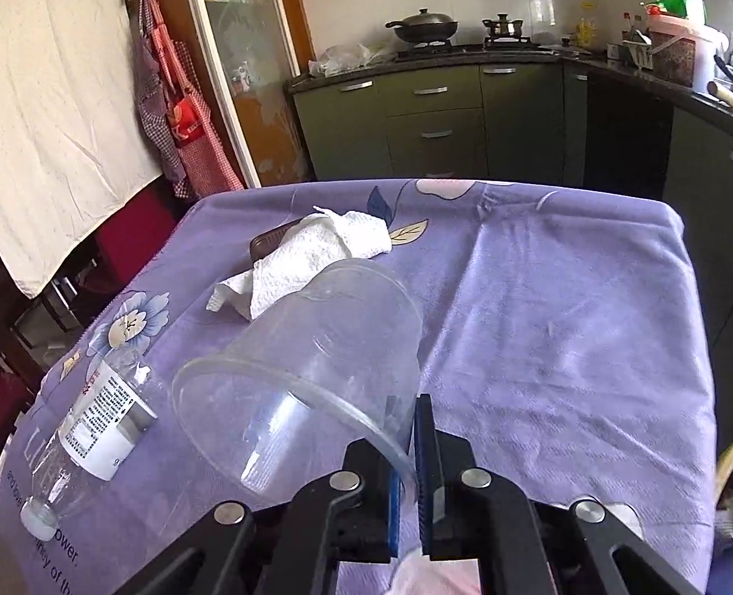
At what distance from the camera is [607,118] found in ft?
3.228

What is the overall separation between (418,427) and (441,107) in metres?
1.709

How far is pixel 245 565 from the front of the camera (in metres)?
0.056

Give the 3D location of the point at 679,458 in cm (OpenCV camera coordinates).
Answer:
(16.4, 8.3, 12.7)

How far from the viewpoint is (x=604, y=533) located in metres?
0.049

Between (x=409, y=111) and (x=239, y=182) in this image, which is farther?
(x=409, y=111)

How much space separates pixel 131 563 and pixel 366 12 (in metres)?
2.300

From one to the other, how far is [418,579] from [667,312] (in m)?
0.237

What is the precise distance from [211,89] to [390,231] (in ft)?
3.605

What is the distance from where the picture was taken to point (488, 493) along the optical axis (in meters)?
0.067

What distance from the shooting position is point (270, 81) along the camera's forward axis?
1.411 meters

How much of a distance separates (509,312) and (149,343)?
1.077ft

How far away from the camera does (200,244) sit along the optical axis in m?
0.458

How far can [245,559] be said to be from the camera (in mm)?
57

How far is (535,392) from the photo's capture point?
189mm

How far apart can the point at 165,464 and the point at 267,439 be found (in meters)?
0.139

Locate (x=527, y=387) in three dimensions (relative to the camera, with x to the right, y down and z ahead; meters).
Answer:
(0.092, 0.051, 0.192)

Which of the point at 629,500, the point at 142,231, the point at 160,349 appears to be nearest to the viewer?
the point at 629,500

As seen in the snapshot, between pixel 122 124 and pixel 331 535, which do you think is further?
pixel 122 124

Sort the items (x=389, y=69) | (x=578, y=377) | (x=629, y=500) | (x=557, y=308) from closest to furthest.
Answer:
(x=629, y=500), (x=578, y=377), (x=557, y=308), (x=389, y=69)

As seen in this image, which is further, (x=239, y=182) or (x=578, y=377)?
(x=239, y=182)

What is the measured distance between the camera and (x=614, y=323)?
0.208 meters

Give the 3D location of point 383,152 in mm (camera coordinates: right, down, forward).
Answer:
(73, -711, 1706)
